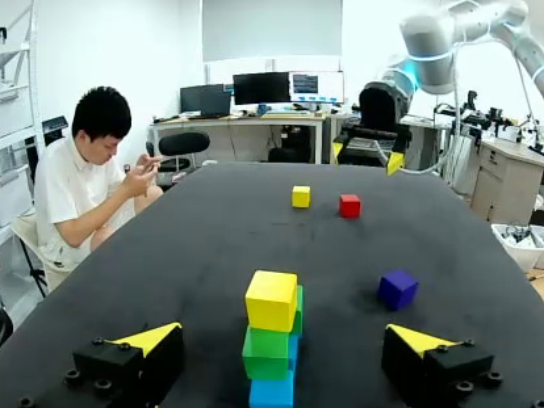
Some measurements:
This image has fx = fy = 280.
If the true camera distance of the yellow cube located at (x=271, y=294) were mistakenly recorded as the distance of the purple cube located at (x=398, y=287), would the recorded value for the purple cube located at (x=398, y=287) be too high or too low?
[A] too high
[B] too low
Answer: B
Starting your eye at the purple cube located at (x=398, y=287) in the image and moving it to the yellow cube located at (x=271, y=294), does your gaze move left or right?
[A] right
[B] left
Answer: B
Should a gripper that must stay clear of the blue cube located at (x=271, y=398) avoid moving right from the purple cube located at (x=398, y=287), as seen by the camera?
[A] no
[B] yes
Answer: A
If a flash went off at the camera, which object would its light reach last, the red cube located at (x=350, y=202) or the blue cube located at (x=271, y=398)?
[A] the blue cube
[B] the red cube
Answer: B
